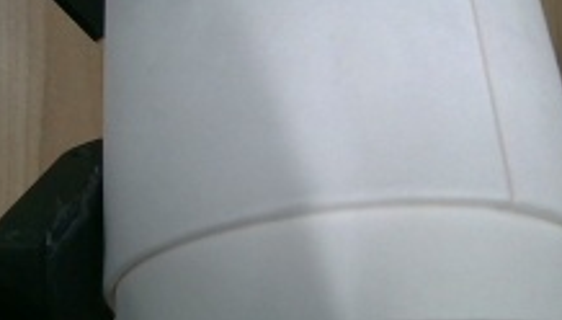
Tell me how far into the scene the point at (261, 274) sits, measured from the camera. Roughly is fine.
~57 mm.
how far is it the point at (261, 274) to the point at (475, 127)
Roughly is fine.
~28 mm.
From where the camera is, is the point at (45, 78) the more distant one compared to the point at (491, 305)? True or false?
True.
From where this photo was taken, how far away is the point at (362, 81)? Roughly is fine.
~61 mm.
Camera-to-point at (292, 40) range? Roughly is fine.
~62 mm.
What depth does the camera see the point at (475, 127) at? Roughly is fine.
~62 mm.
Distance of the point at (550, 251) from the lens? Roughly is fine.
~62 mm.
